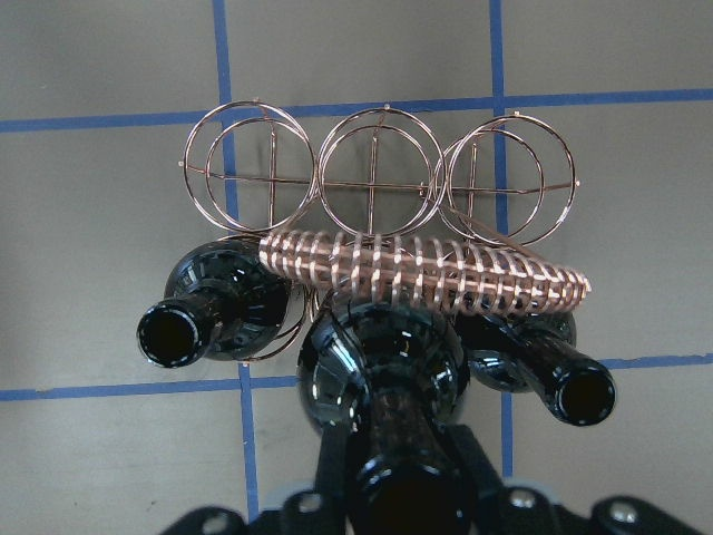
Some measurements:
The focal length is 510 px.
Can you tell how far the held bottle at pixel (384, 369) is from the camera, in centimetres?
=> 18.2cm
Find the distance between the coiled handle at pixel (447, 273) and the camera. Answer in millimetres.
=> 136mm
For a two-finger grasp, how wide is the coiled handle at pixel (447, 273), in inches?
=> 0.7in
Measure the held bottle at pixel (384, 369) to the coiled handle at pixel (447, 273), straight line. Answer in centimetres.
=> 5.9cm
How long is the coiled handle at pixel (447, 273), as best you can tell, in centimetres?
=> 9.4cm
